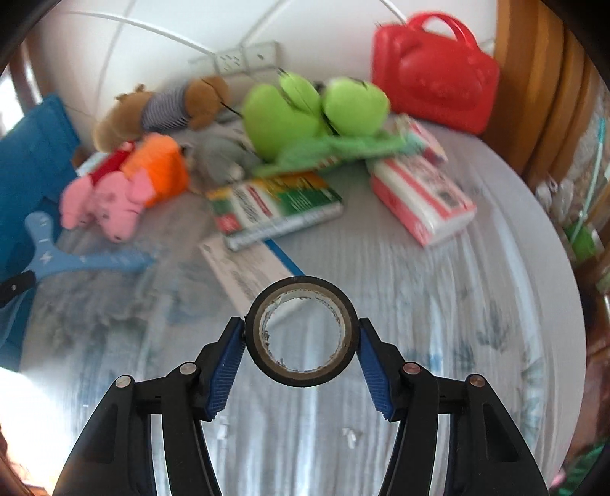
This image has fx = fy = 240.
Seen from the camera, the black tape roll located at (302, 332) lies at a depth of 8.2 inches.
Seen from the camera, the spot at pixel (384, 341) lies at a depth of 7.7 inches.
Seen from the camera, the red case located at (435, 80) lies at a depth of 12.4 inches.
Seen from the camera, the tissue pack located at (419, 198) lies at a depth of 8.8 inches.
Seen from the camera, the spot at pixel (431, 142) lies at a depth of 11.3 inches.
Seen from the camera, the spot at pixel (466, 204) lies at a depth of 8.6 inches.
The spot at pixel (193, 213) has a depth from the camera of 12.0 inches.
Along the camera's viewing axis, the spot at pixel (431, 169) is 9.9 inches out.
